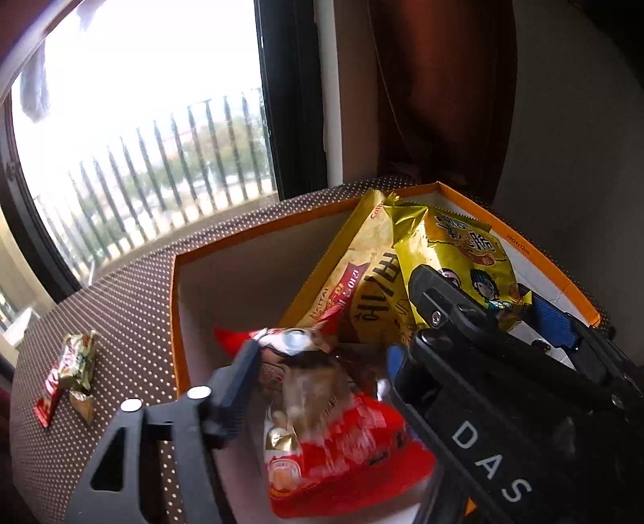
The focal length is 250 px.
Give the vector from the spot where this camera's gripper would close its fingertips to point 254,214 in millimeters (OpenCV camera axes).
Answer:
(-125, -146, 281)

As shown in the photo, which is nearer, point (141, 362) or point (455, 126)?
point (141, 362)

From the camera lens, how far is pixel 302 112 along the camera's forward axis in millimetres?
472

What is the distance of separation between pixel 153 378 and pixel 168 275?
0.167 m

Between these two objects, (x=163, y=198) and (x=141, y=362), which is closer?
(x=141, y=362)

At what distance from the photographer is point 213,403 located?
0.213 feet

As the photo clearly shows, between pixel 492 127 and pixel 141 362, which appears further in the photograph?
pixel 492 127

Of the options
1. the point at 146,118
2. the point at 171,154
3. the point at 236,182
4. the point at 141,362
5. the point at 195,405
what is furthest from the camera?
the point at 236,182

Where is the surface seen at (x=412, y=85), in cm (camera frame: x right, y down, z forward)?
(16.7, -37.4, 35.3)

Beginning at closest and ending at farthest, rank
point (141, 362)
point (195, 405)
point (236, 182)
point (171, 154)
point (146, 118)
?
point (195, 405) → point (141, 362) → point (146, 118) → point (171, 154) → point (236, 182)

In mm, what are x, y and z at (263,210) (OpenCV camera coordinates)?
(-112, -121, 420)

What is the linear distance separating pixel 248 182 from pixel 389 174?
35.0cm

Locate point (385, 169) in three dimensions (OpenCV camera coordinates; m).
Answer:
(0.142, -0.259, 0.542)

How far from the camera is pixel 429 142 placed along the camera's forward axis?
44.3cm

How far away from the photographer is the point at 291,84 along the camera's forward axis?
0.421 meters

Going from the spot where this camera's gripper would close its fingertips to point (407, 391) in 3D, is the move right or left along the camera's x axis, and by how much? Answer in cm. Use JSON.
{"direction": "right", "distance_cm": 2.7}

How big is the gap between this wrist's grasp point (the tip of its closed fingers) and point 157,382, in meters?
0.198

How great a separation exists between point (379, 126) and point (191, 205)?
48.6cm

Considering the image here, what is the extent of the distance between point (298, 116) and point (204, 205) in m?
0.318

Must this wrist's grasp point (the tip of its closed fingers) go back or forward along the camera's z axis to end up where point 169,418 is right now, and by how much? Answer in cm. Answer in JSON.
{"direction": "back", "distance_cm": 7.4}

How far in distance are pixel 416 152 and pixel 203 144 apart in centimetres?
49.0

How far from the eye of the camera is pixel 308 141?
524mm

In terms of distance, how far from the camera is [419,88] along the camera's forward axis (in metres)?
0.353

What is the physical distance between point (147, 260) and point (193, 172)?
0.869 ft

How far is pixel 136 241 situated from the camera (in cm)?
50.3

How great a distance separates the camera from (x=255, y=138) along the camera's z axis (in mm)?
517

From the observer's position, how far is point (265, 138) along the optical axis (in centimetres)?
52.8
